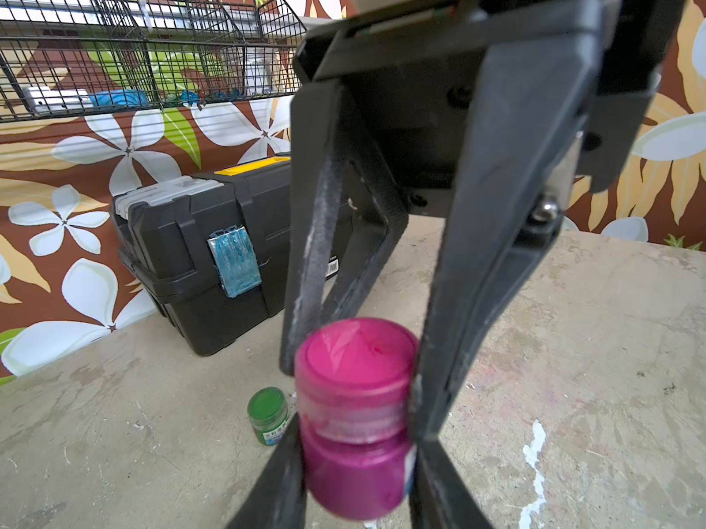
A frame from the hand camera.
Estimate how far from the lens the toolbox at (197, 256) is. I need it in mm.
331 millimetres
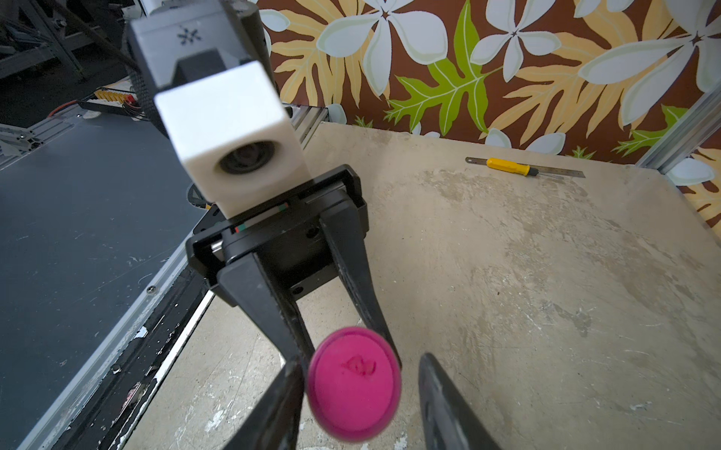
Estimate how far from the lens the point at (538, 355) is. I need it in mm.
289 millimetres
